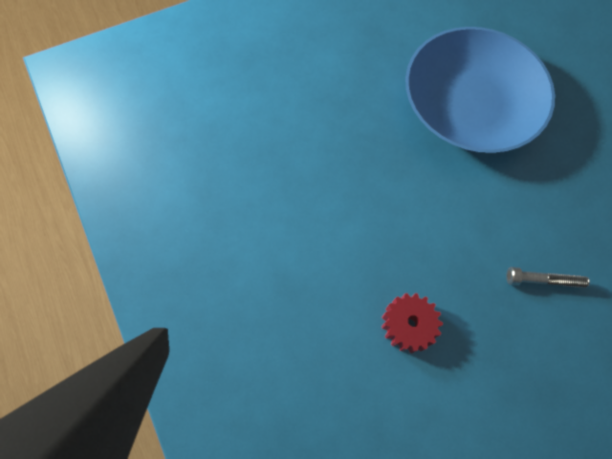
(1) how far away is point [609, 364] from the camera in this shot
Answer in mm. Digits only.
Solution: 419
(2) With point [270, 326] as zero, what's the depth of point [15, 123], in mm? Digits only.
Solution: 1124
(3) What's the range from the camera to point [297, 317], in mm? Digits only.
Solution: 427
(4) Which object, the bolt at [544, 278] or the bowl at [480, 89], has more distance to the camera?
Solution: bowl
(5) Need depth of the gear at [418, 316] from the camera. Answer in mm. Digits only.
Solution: 413
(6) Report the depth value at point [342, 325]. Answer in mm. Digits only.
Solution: 426
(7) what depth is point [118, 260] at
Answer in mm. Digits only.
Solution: 441
